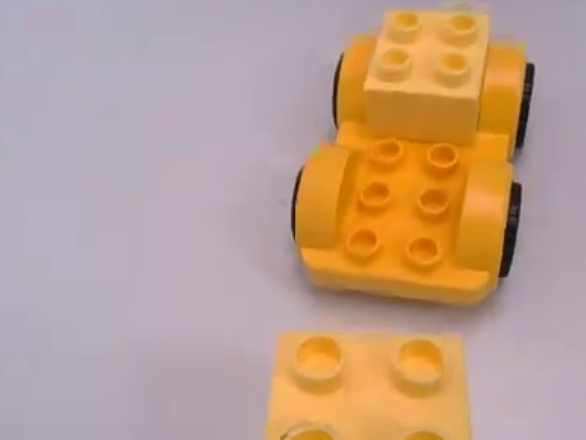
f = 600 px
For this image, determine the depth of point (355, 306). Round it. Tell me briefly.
7 inches, roughly.
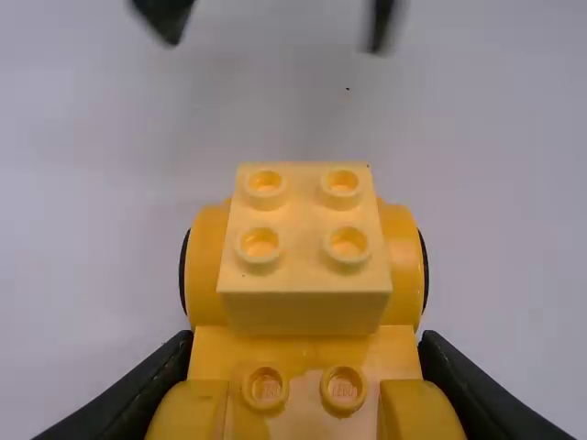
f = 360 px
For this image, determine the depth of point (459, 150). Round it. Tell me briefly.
6 inches, roughly.
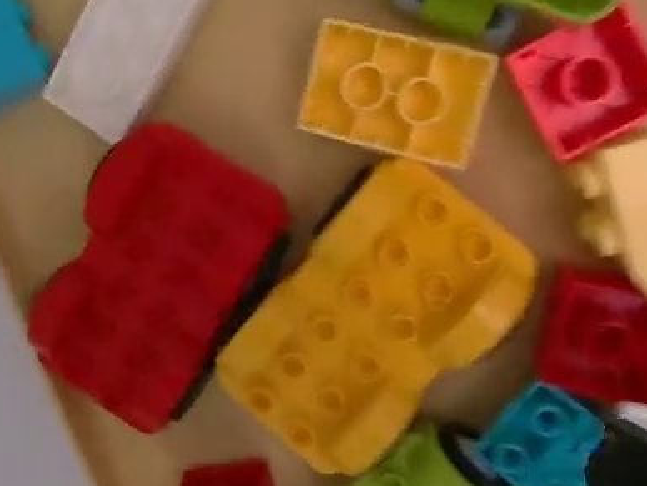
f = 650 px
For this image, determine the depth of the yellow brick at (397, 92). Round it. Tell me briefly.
7 inches, roughly.
